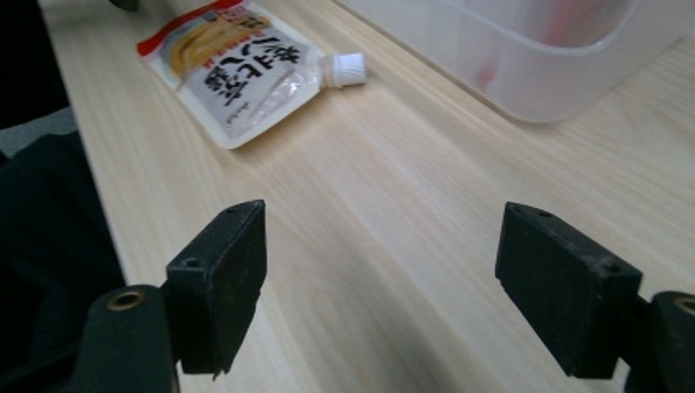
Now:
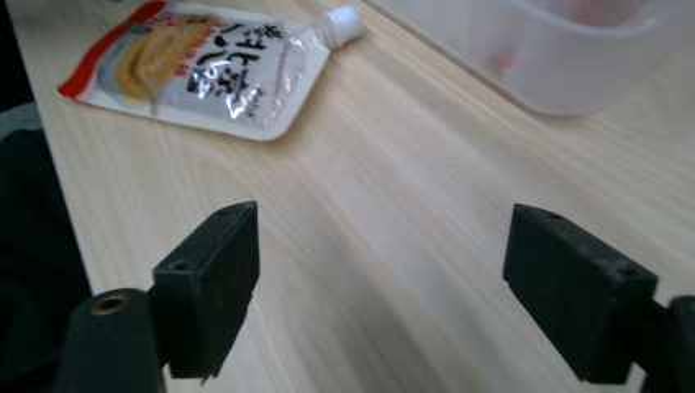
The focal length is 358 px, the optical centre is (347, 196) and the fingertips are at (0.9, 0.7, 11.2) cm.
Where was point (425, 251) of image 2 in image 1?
[419, 239]
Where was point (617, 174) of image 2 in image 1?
[586, 174]
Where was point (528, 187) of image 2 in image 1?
[509, 184]
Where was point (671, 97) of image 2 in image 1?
[634, 108]
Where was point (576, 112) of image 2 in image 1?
[551, 119]
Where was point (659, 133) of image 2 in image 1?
[624, 139]
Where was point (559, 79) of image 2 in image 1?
[534, 91]
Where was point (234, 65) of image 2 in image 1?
[241, 75]
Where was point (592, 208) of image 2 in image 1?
[564, 203]
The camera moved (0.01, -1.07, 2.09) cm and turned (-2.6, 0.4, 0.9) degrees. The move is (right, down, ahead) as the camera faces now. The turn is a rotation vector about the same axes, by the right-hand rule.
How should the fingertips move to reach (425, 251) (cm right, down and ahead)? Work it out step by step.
Same point in image 1: (419, 239)
Lens distortion: small
With the camera's turn undone = (419, 239) rotated by (2.6, -0.4, -0.9) degrees = (417, 221)
Disparity in y = 221 − 251 = -30 px
Pixels from centre = 221 − 196 = 25 px
Depth = (focal length × move down − pixels from centre × move ahead) ÷ disparity = (358 × (-1.07) − 25 × 2.09) ÷ (-30) = (-383.06 − 52.25) ÷ (-30) = -435.31 ÷ (-30) = 14.5 cm
Right of the camera = (x − centre x) × depth ÷ focal length = (425 − 347) × 14.5 ÷ 358 = 3.2 cm
Down from the camera = (y − centre y) × depth ÷ focal length = (251 − 196) × 14.5 ÷ 358 = 2.2 cm
Offset = (right, down, depth) − fingertips = (3.2, 2.2, 14.5) − (0.9, 0.7, 11.2) = (2.3, 1.5, 3.3) cm
If I closed now, would that point be between the fingertips? no
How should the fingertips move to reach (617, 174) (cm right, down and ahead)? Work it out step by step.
Same point in image 1: (586, 174)
Lens distortion: small
With the camera's turn undone = (586, 174) rotated by (2.6, -0.4, -0.9) degrees = (583, 154)
Disparity in x = 583 − 617 = -34 px
Pixels from centre = 583 − 347 = 236 px
Depth = (focal length × move right − pixels from centre × move ahead) ÷ disparity = (358 × 0.01 − 236 × 2.09) ÷ (-34) = (3.58 − 493.24) ÷ (-34) = -489.66 ÷ (-34) = 14.4 cm
Right of the camera = (x − centre x) × depth ÷ focal length = (617 − 347) × 14.4 ÷ 358 = 10.9 cm
Down from the camera = (y − centre y) × depth ÷ focal length = (174 − 196) × 14.4 ÷ 358 = -0.9 cm
Offset = (right, down, depth) − fingertips = (10.9, -0.9, 14.4) − (0.9, 0.7, 11.2) = (10.0, -1.6, 3.2) cm
If I closed now, would that point be between the fingertips? no
